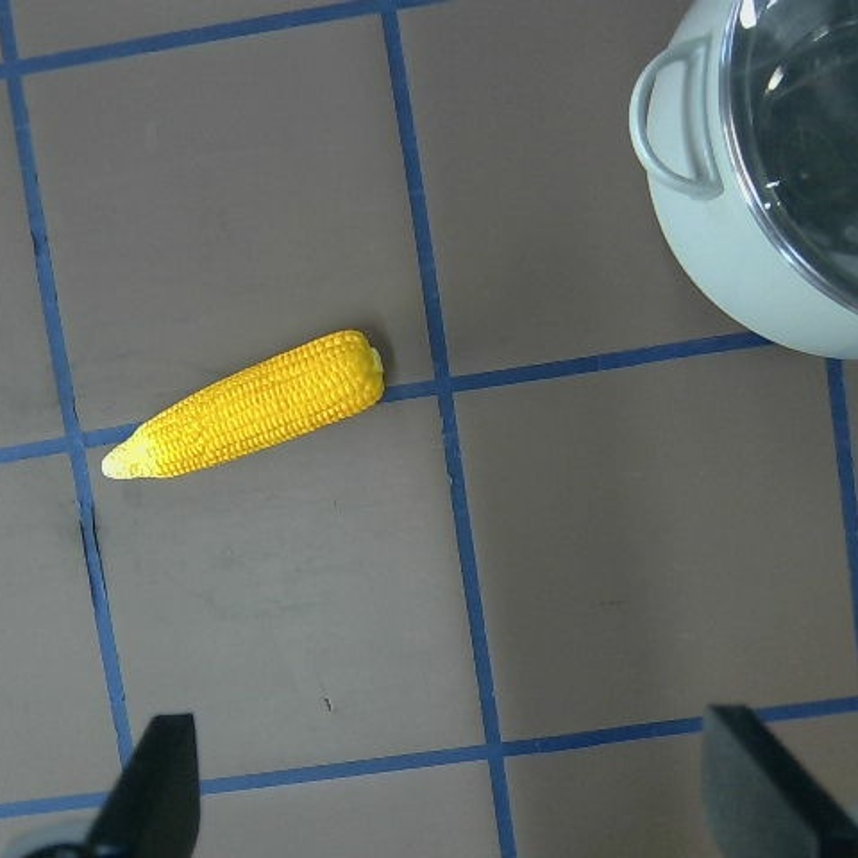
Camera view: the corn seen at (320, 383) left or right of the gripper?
left
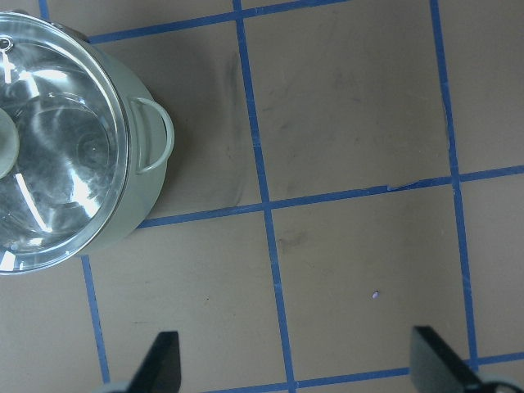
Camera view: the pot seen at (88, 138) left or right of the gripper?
left
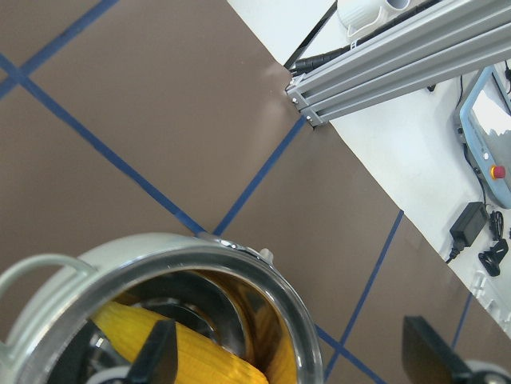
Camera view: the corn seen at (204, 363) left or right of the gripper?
left
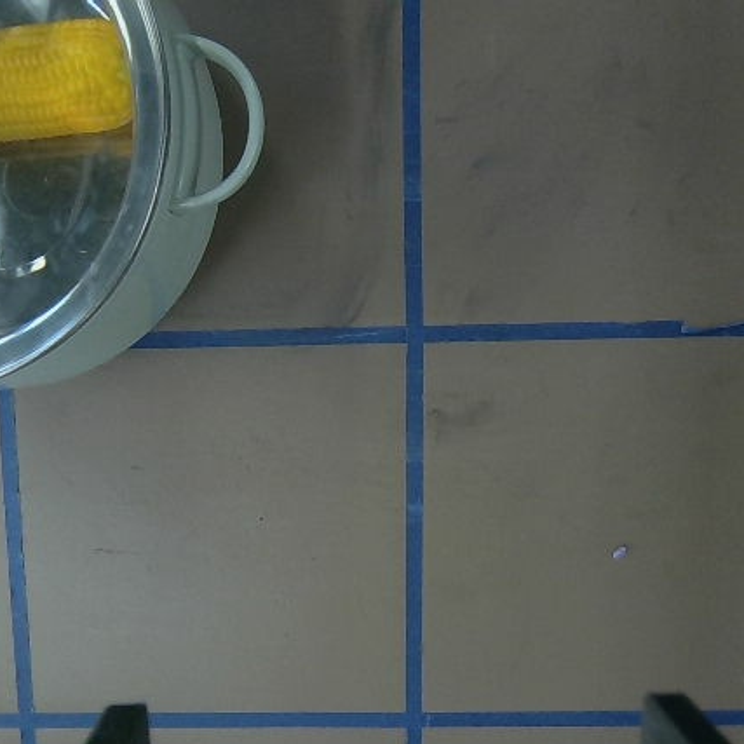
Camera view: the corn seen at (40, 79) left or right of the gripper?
left
